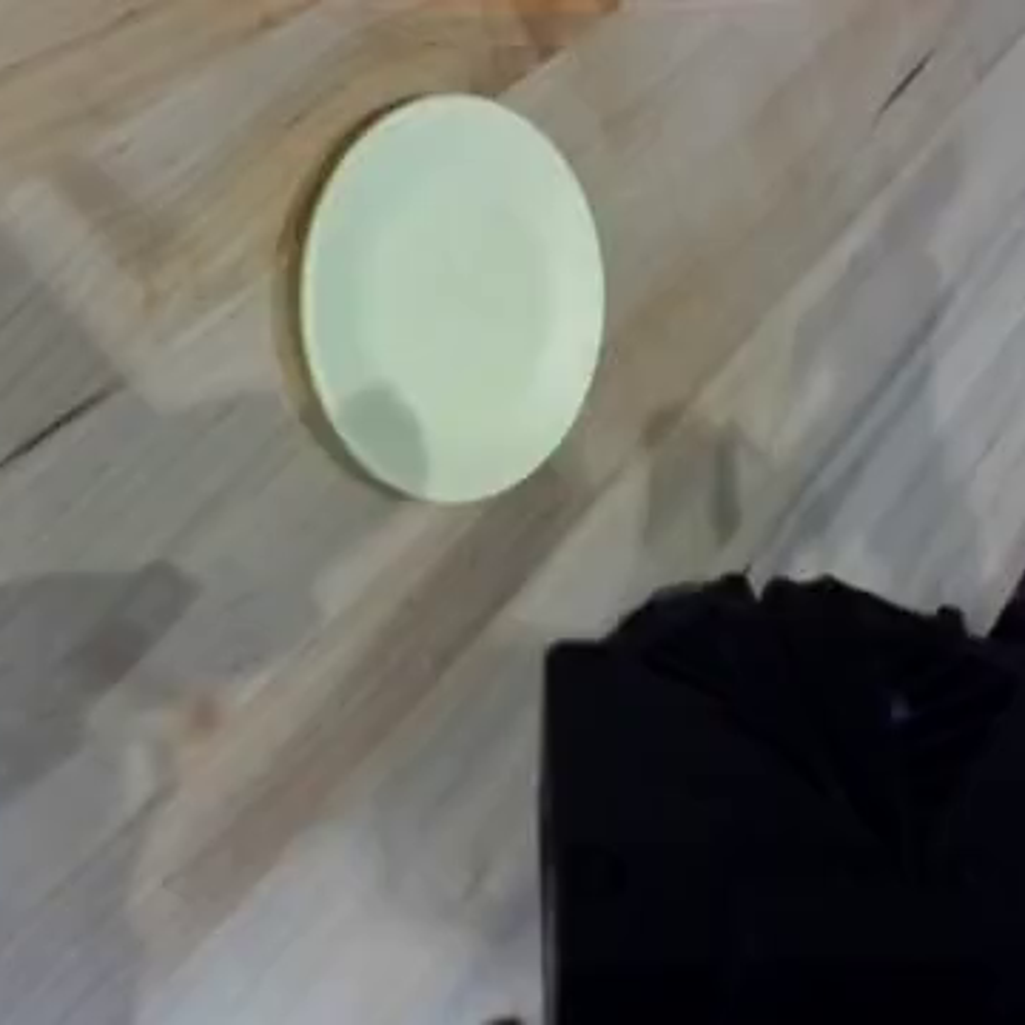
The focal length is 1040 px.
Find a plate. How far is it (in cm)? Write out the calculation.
Location: (454, 254)
Edges: (451, 98), (451, 502)
Size in the image = 502 - 98 = 404 px
Physical size ≈ 11.5 cm
Distance from the camera = focal length · physical size / size in the image = 1040 · 11.5 / 404 = 29.6 cm
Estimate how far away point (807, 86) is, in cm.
41.6
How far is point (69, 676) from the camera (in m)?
0.246
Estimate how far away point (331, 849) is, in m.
0.311
